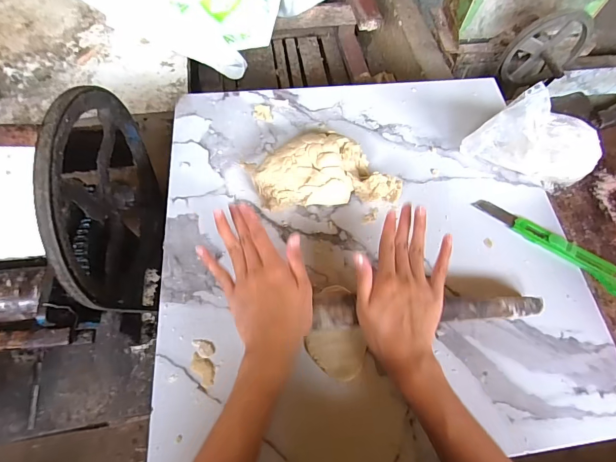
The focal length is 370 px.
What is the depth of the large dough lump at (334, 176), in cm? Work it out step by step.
Edge pixels: (255, 189), (402, 180)
Actual size: about 18.4 cm
Size in the image = sqrt((402 - 255)^2 + (189 - 180)^2) = 147 px
Depth = focal length * actual size / size in the image = 370 * 18.4 / 147 = 46.3 cm
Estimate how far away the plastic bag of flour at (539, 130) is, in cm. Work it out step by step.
Edge pixels: (499, 112), (579, 181)
Actual size: about 13.3 cm
Size in the image = sqrt((579 - 499)^2 + (181 - 112)^2) = 106 px
Depth = focal length * actual size / size in the image = 370 * 13.3 / 106 = 46.4 cm
